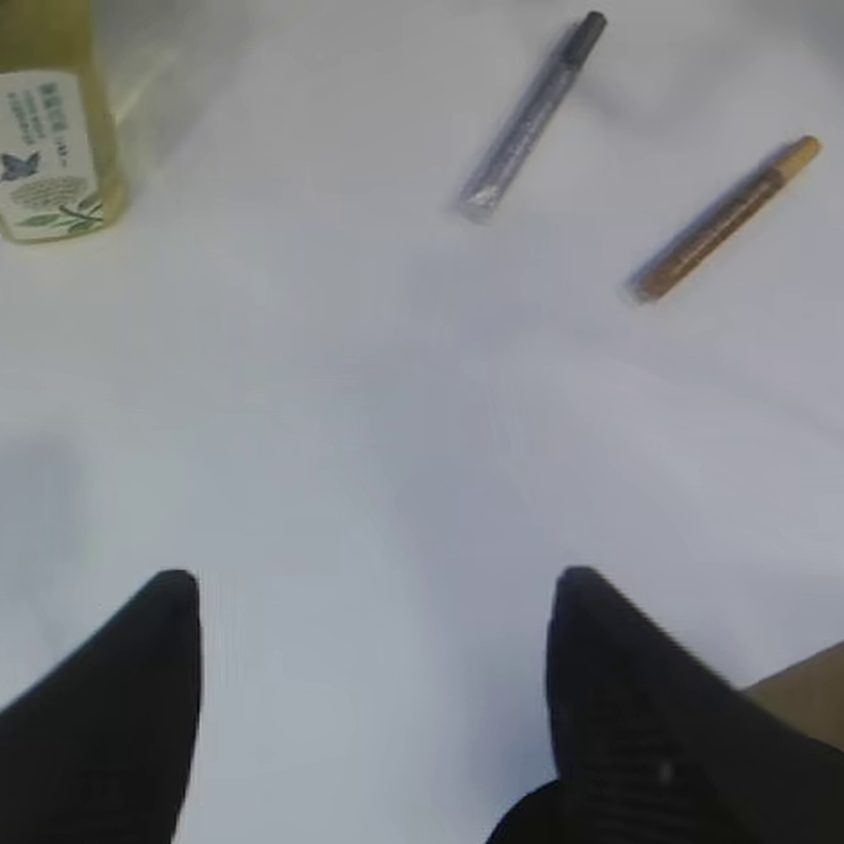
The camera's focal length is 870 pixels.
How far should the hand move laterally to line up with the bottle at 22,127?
11.7 centimeters left
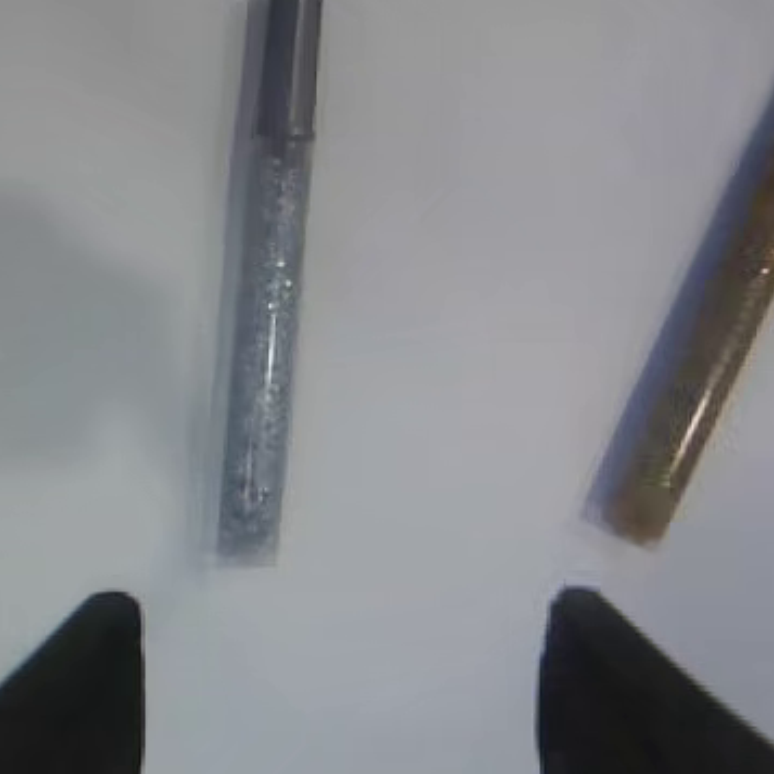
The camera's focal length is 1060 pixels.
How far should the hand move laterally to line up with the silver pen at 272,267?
1.5 centimeters left
